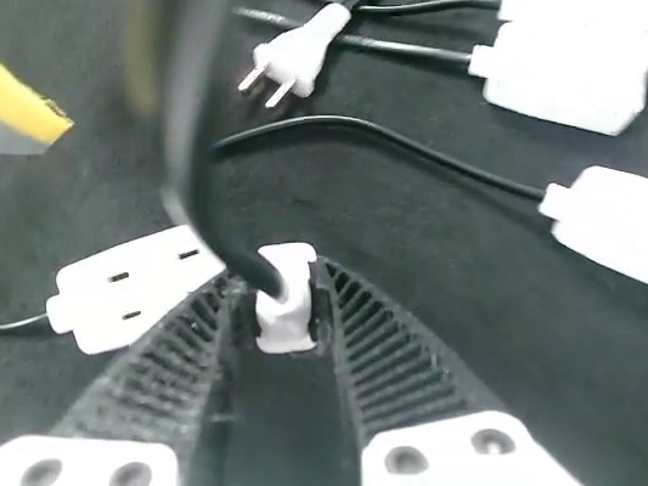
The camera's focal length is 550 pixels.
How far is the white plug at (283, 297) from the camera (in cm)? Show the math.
Actual span: about 1.2 cm
Endpoints: (255, 297), (311, 298)
Apparent span = sqrt((311 - 255)^2 + (298 - 297)^2) = 56 px
Distance from the camera = focal length * actual span / apparent span = 550 * 1.2 / 56 = 11.8 cm
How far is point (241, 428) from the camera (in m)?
0.172
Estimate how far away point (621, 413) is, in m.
0.173
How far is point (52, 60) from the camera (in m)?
0.215
